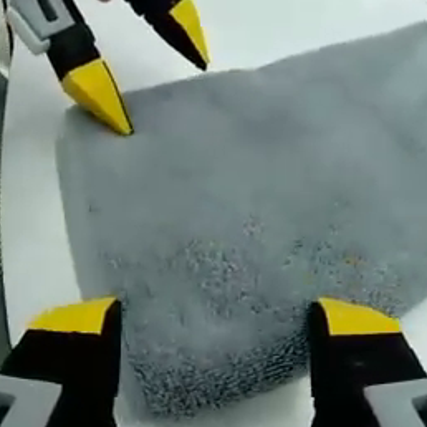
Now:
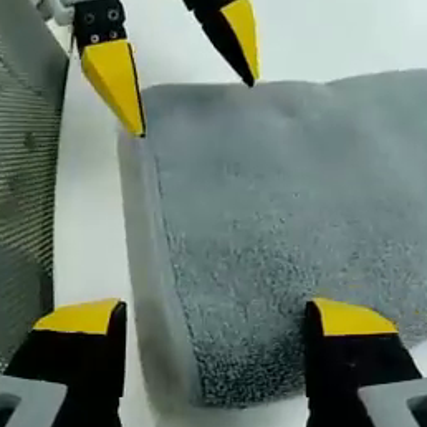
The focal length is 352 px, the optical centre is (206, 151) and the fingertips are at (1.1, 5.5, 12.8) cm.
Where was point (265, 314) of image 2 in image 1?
[202, 319]
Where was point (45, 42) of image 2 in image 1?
out of view
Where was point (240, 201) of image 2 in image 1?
[177, 199]
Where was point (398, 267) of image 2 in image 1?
[347, 251]
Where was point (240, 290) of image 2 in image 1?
[176, 298]
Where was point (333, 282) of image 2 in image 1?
[275, 275]
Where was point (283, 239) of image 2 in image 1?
[217, 237]
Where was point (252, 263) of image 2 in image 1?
[185, 268]
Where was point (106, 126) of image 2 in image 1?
[46, 140]
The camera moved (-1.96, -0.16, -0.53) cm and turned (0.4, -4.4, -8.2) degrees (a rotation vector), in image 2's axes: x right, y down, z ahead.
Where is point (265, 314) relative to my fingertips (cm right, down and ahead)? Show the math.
Match in image 1: (202, 319)
Lens distortion: too large to triangulate
Depth by eye ≈ 12.9 cm
Right of the camera ≈ 2.4 cm
Down from the camera ≈ 6.6 cm
Offset = (right, down, depth) - fingertips = (2.4, 6.6, 12.9) - (1.1, 5.5, 12.8) = (1.3, 1.1, 0.1) cm
Between the fingers? maybe
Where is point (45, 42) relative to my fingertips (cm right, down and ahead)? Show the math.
Match in image 1: out of view, so can't triangulate
Depth by eye ≈ 26.9 cm
Right of the camera ≈ -13.8 cm
Down from the camera ≈ -9.4 cm
Offset = (right, down, depth) - fingertips = (-13.8, -9.4, 26.9) - (1.1, 5.5, 12.8) = (-14.9, -14.9, 14.1) cm
Between the fingers? no
